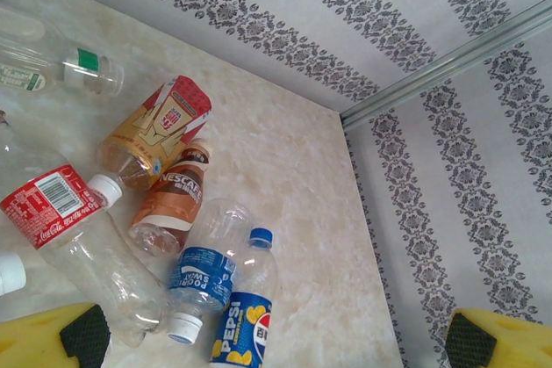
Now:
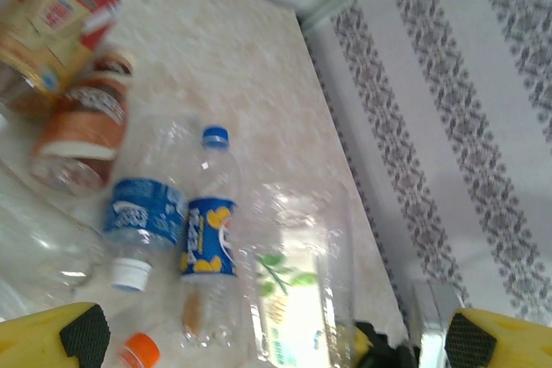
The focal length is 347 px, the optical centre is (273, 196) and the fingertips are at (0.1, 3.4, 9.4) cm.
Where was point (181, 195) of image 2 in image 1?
[235, 266]
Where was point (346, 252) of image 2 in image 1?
[364, 336]
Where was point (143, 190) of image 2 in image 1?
[207, 258]
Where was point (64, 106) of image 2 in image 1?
[161, 186]
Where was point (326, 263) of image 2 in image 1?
[344, 347]
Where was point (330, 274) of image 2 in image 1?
[347, 359]
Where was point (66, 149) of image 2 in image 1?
[159, 221]
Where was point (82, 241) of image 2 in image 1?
[153, 293]
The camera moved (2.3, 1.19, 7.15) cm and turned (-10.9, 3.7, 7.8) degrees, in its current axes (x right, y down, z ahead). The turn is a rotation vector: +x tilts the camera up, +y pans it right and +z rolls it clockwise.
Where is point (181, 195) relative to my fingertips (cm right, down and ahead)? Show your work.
Same point in image 1: (235, 266)
Lens distortion: small
With the camera's turn undone = (235, 266) rotated by (10.9, -3.7, -7.8) degrees = (218, 205)
Parallax in x = 218 - 181 = 37 px
Pixels from centre = 218 - 273 = -55 px
Depth = (focal length × move right - pixels from centre × move ahead) / parallax = (347 × 2.3 - (-55) × 7.15) / 37 = (798.1 - (-393.25)) / 37 = 1191.35 / 37 = 32.2 cm
Right of the camera = (x - centre x) × depth / focal length = (181 - 273) × 32.2 / 347 = -8.5 cm
Down from the camera = (y - centre y) × depth / focal length = (195 - 196) × 32.2 / 347 = -0.1 cm
Offset = (right, down, depth) - fingertips = (-8.5, -0.1, 32.2) - (0.1, 3.4, 9.4) = (-8.6, -3.5, 22.8) cm
Would the fingertips close on that exact spot? no
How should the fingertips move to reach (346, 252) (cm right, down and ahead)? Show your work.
Same point in image 1: (364, 336)
Lens distortion: too large to triangulate
Estimated depth ≈ 16.5 cm
Right of the camera = (x - centre x) × depth / focal length = (346 - 273) × 16.5 / 347 = 3.5 cm
Down from the camera = (y - centre y) × depth / focal length = (252 - 196) × 16.5 / 347 = 2.7 cm
Offset = (right, down, depth) - fingertips = (3.5, 2.7, 16.5) - (0.1, 3.4, 9.4) = (3.4, -0.7, 7.1) cm
Would the fingertips close on that exact spot? no
